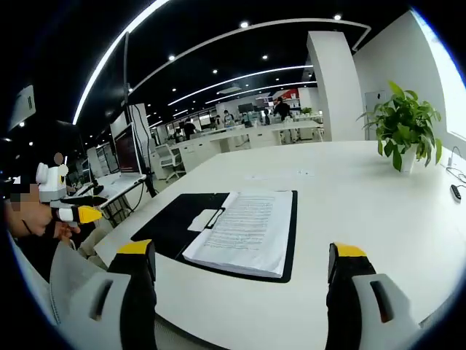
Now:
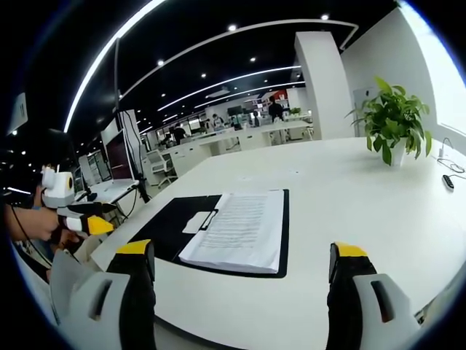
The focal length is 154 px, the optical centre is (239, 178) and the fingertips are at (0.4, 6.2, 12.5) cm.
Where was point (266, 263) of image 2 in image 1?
[270, 267]
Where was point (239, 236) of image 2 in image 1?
[245, 237]
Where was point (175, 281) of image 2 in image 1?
[177, 280]
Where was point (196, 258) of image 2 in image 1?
[200, 257]
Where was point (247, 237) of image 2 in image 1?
[253, 238]
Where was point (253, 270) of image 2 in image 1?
[257, 273]
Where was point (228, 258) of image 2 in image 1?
[233, 259]
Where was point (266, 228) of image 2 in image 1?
[272, 230]
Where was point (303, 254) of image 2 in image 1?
[308, 259]
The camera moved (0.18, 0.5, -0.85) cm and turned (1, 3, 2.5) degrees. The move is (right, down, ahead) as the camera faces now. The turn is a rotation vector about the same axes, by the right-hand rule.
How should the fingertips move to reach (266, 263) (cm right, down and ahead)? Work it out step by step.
Same point in image 1: (270, 267)
Lens distortion: too large to triangulate
Depth ≈ 24.0 cm
Right of the camera ≈ 4.8 cm
Down from the camera ≈ 15.2 cm
Offset = (right, down, depth) - fingertips = (4.8, 15.2, 24.0) - (0.4, 6.2, 12.5) = (4.4, 9.0, 11.5) cm
Between the fingers? no
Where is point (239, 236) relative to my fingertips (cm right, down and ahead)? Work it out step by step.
Same point in image 1: (245, 237)
Lens distortion: small
Corrected for the turn = (245, 237) rotated by (-1, -3, -2.5) degrees = (240, 240)
Shift in y = 240 - 236 = 4 px, too small to triangulate
Depth ≈ 32.8 cm
Right of the camera ≈ 0.2 cm
Down from the camera ≈ 13.1 cm
Offset = (right, down, depth) - fingertips = (0.2, 13.1, 32.8) - (0.4, 6.2, 12.5) = (-0.2, 6.9, 20.3) cm
Between the fingers? no
